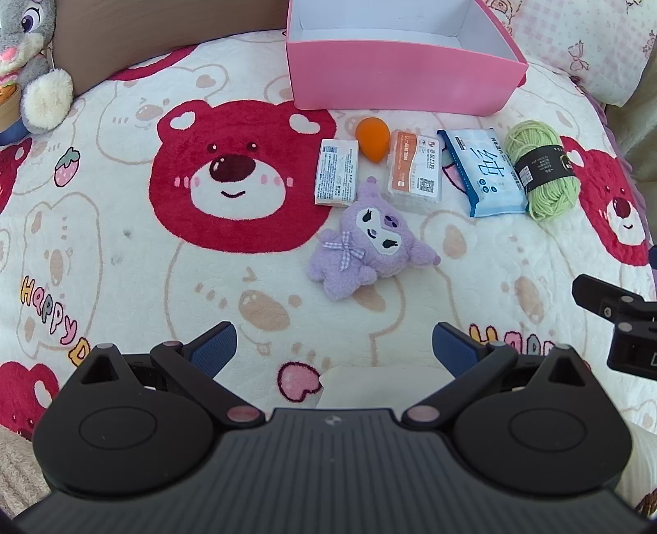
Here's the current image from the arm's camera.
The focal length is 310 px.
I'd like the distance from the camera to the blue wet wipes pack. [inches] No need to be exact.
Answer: 12
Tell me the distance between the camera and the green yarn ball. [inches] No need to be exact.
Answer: 11
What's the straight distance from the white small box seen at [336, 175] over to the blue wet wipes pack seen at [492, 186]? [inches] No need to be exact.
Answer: 7
